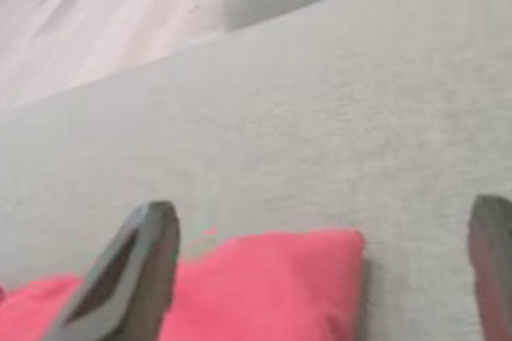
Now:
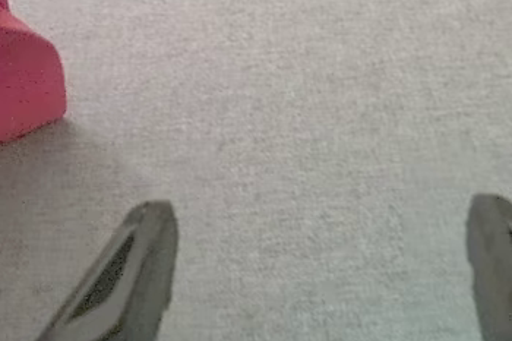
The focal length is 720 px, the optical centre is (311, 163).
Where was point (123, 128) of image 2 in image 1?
out of view
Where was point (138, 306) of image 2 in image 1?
on the gripper
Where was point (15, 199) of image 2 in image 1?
out of view
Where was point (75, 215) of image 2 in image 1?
out of view
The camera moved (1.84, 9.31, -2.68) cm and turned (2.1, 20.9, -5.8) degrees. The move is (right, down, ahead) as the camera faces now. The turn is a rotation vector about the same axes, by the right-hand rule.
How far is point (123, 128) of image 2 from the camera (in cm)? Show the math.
Same point in image 1: out of view, so can't triangulate
Estimated depth ≈ 21.9 cm
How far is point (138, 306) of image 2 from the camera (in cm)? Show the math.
Same point in image 1: it moves with the camera, so can't triangulate
Estimated depth ≈ 8.8 cm
